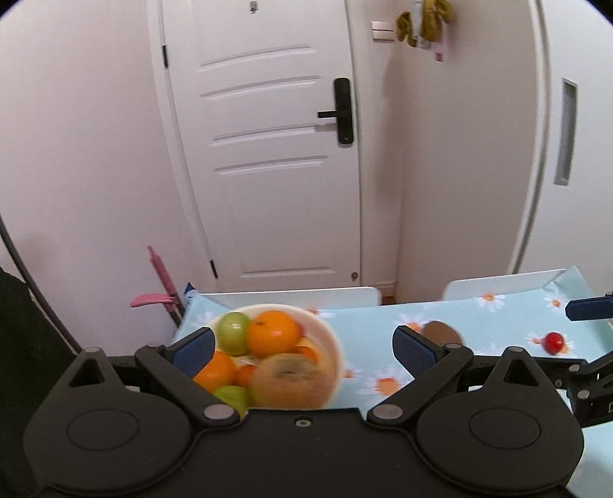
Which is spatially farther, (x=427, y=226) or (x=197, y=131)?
(x=197, y=131)

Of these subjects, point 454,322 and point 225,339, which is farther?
point 454,322

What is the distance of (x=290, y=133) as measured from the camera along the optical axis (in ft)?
3.511

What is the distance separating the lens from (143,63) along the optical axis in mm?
795

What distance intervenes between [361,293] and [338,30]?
1.025 meters

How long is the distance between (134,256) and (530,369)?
1058 millimetres

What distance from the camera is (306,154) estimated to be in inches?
43.96

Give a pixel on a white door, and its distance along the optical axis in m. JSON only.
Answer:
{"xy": [276, 153], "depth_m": 1.120}

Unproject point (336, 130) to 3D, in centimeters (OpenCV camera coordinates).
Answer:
(13.3, -53.8, 105.4)

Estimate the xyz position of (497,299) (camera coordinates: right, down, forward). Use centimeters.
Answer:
(31.2, 5.6, 38.0)

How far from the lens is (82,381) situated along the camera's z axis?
67mm

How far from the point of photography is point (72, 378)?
2.48 inches

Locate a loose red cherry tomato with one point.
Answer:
(554, 342)

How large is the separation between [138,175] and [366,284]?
1.197 metres

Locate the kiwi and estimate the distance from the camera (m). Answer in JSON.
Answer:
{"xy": [441, 332], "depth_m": 0.312}

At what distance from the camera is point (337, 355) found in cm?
30.5

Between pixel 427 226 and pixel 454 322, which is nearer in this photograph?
pixel 454 322

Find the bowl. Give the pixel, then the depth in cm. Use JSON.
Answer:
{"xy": [330, 337], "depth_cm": 33.0}

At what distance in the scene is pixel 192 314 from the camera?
37.1 centimetres

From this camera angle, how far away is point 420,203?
974mm

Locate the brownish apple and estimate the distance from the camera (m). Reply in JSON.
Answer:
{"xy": [291, 381], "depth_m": 0.238}

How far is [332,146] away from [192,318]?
0.949 m
